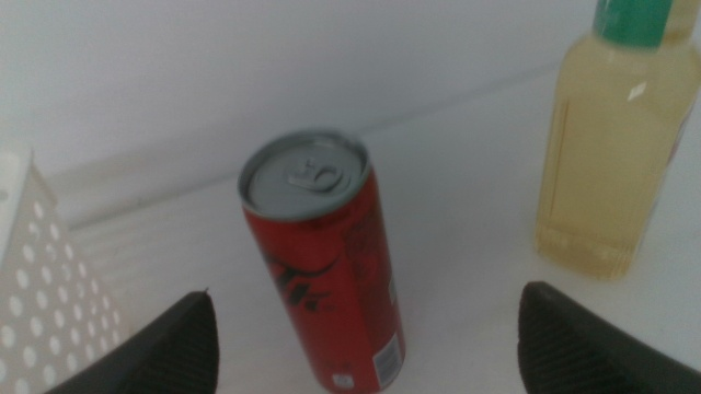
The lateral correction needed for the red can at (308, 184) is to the left.
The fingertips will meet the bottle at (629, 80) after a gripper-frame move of 13 cm right, 4 cm up and 14 cm forward.
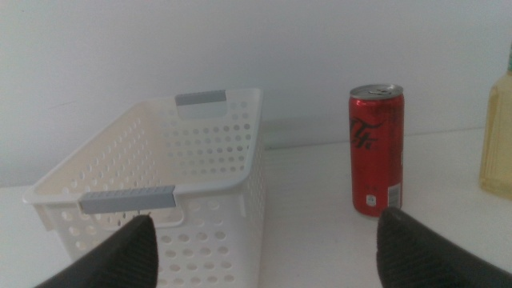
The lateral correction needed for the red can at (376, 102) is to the right.
